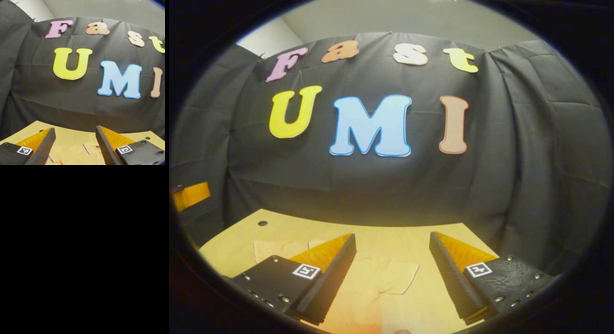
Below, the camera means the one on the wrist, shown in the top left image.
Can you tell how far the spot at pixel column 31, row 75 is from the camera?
79 cm.
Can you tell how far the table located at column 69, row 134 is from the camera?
56 cm.
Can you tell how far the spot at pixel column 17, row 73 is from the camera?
80 cm.
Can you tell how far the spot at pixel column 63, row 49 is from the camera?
81 cm.
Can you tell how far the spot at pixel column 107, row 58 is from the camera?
76 cm.
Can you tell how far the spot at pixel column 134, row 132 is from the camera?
61 cm.
